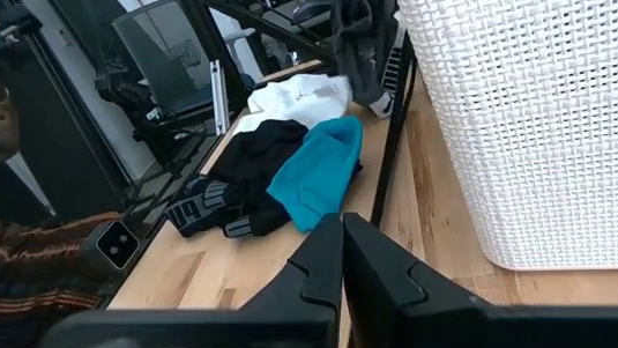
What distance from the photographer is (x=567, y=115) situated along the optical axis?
168 mm

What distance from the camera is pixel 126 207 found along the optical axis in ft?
7.84

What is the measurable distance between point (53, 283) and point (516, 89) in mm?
799

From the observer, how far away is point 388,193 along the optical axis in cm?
37.0

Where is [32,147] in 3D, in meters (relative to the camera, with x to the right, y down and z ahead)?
(-1.667, -0.161, 2.233)

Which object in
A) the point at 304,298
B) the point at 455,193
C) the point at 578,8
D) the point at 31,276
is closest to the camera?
the point at 304,298

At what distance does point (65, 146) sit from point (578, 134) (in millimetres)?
2601

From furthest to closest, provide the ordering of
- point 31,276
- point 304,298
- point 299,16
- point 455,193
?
point 299,16, point 31,276, point 455,193, point 304,298

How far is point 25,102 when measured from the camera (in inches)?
83.46

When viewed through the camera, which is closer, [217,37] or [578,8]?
[578,8]

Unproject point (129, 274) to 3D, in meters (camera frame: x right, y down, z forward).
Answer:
(-0.202, 0.113, 0.423)

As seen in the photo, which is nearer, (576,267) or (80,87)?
(576,267)

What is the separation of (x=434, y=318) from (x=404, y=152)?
1.270 ft

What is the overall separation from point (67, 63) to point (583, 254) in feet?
8.90

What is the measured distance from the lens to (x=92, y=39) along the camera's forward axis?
2237 mm

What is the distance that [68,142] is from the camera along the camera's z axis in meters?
2.21

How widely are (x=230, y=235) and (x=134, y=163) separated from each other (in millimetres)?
2593

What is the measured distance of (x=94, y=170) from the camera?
2289 mm

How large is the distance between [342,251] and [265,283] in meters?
0.27

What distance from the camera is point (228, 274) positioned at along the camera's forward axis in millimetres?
361

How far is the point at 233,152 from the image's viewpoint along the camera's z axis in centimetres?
43.7

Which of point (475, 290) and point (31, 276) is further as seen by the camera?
point (31, 276)

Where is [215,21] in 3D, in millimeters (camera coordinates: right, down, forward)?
(-176, -288, 696)
